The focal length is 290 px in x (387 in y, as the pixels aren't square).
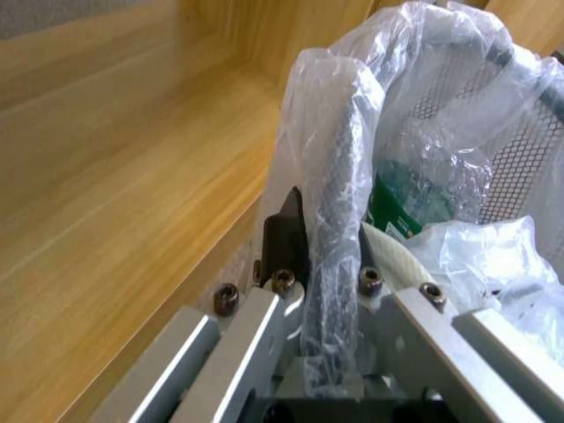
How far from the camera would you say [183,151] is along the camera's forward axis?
429mm

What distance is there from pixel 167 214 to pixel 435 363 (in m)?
0.356

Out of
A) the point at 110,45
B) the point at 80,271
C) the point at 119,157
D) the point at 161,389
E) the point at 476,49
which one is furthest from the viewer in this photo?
the point at 110,45

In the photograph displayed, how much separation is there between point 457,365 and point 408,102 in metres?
0.120

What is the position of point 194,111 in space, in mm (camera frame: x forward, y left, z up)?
(478, 145, 128)

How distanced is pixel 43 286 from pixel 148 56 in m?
0.342

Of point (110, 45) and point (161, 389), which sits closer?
point (161, 389)

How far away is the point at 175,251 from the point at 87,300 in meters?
0.097

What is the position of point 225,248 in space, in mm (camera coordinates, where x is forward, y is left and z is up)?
(401, 79, -37)

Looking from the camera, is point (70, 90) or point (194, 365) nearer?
point (194, 365)

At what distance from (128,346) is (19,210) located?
180mm

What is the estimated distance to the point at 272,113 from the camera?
0.527 meters

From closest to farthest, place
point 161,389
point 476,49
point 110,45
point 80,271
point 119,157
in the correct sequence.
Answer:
1. point 161,389
2. point 476,49
3. point 80,271
4. point 119,157
5. point 110,45

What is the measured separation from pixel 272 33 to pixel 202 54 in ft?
0.471

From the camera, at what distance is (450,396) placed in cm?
6.6

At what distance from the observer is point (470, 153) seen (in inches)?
6.93

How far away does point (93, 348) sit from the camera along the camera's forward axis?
11.05 inches

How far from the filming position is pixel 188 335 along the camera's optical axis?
0.079 meters

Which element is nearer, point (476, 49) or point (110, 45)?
point (476, 49)

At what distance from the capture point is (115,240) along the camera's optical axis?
33.7 centimetres

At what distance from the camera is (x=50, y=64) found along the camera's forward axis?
17.15 inches

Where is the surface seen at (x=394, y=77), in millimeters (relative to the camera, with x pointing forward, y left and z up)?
(123, -48, 44)

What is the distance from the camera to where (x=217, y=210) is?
397mm
